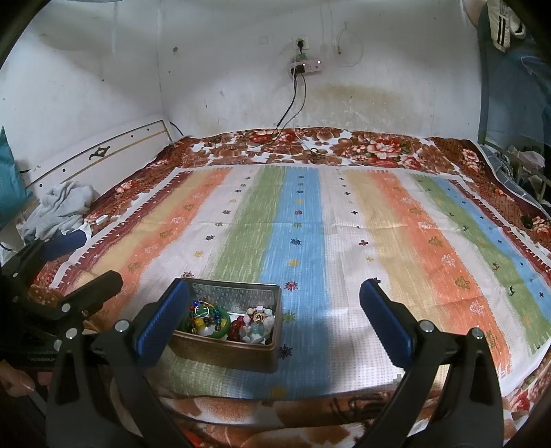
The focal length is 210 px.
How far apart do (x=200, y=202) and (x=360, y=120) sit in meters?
0.973

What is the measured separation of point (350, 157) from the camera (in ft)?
2.964

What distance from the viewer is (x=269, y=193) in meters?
0.630

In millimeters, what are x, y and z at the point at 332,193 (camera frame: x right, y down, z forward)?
(165, -86, 602)

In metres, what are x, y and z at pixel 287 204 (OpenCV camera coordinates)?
(0.032, -0.051, 0.568)

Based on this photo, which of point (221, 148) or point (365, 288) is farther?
point (221, 148)

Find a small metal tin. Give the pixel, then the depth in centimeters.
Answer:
(234, 355), 19.1 centimeters

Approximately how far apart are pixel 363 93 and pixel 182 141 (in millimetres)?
1138

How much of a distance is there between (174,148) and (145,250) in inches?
36.37

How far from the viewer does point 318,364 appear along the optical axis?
21.2cm

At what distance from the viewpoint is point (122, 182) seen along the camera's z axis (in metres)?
0.825

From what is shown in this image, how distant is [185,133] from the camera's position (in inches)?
50.92

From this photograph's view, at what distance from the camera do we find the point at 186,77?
106.6 cm

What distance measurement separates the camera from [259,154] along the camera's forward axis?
97.5 cm

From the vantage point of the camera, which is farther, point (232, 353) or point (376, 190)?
point (376, 190)

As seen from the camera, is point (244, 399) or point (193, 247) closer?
point (244, 399)

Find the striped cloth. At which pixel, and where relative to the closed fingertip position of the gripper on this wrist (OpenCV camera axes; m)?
(310, 234), offset (0.073, -0.011, 0.320)

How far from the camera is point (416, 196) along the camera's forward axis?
0.570 metres

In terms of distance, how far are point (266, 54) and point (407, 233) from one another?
1.163 metres

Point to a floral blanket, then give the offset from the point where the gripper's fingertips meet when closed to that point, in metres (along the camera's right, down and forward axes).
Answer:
(379,148), offset (0.502, -0.397, 0.767)

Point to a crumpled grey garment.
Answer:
(59, 207)
